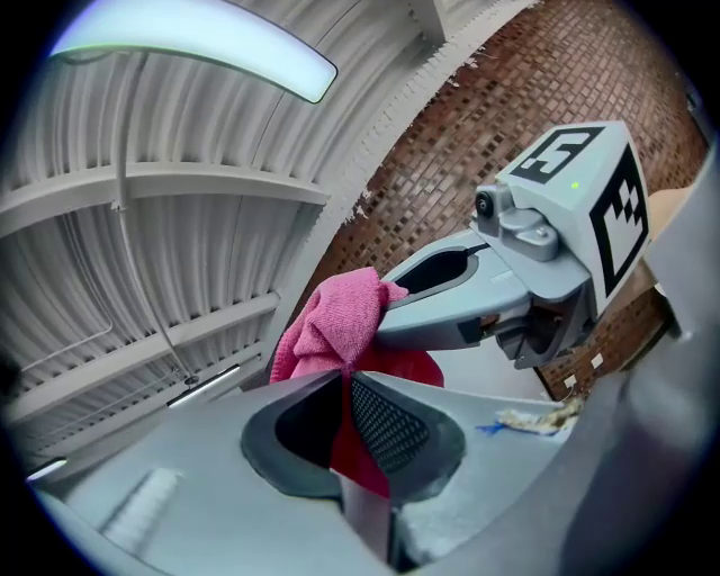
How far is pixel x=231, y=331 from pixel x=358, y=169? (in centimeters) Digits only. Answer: 238.5
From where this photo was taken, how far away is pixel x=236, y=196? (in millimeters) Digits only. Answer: 867
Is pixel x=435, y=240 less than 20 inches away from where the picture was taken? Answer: no
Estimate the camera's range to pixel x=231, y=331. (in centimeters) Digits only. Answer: 193.2
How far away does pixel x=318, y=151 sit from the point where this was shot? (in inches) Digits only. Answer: 40.4
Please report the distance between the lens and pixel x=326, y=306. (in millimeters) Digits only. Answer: 100
